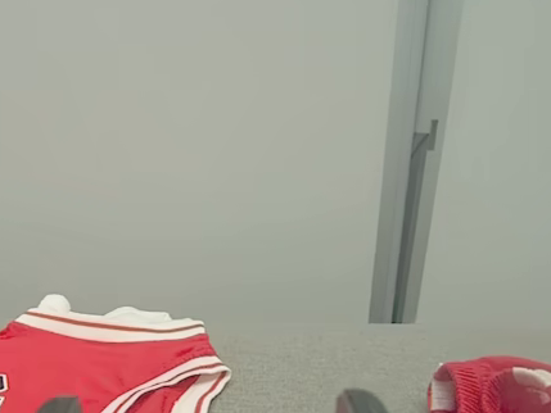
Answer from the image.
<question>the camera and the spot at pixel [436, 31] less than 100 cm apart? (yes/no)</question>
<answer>Yes</answer>
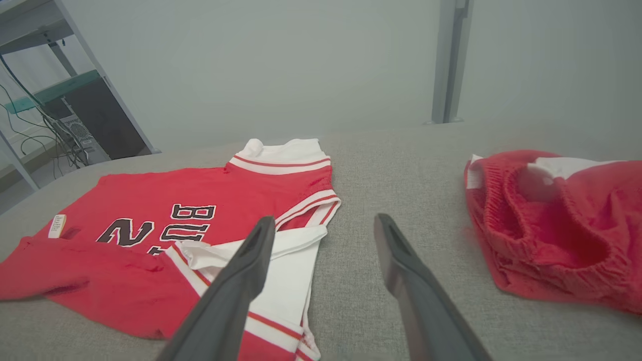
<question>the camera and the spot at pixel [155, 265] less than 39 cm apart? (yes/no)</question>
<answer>Yes</answer>
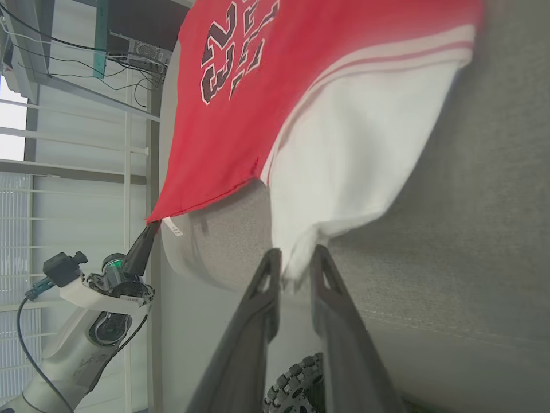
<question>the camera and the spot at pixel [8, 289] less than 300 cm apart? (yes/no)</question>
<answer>Yes</answer>
